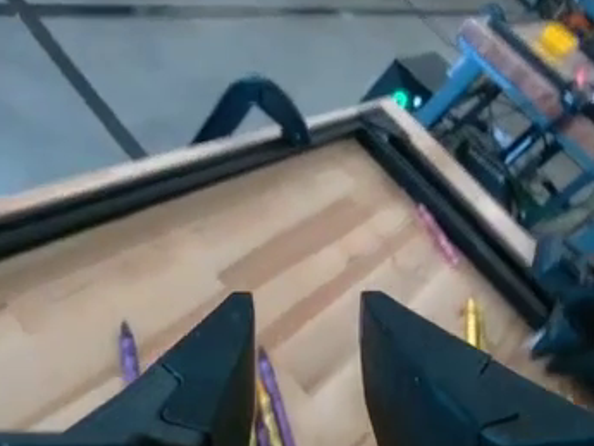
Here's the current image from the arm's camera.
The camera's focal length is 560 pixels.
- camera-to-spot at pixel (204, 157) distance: 47.6 centimeters
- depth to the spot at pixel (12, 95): 161.2 centimeters
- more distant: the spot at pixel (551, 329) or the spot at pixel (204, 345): the spot at pixel (551, 329)
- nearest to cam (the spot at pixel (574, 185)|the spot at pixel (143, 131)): the spot at pixel (143, 131)
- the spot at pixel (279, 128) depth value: 56.8 centimeters
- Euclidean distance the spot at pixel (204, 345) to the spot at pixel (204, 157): 40.8 centimeters
